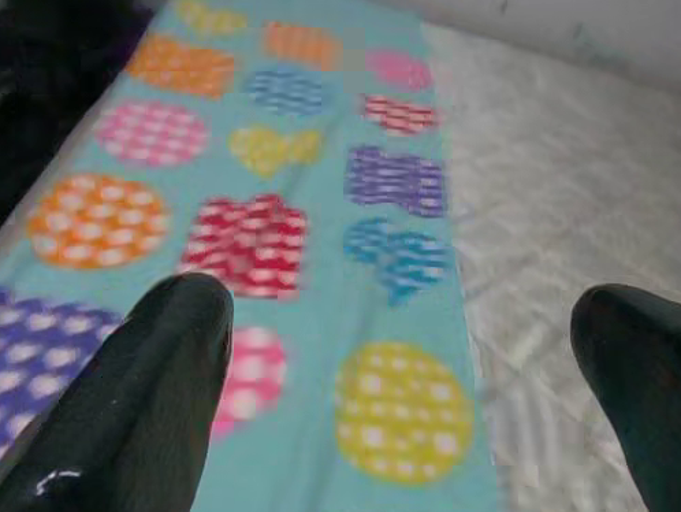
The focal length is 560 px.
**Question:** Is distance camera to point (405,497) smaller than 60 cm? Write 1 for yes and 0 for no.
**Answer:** 1

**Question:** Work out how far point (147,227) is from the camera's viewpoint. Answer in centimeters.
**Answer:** 39.1 cm

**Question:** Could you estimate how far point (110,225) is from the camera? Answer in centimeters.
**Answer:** 38.5 cm

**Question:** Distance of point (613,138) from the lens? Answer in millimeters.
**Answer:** 707 mm

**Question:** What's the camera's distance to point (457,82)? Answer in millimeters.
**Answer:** 712 mm

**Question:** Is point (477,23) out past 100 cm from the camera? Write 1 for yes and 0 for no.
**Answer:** 0

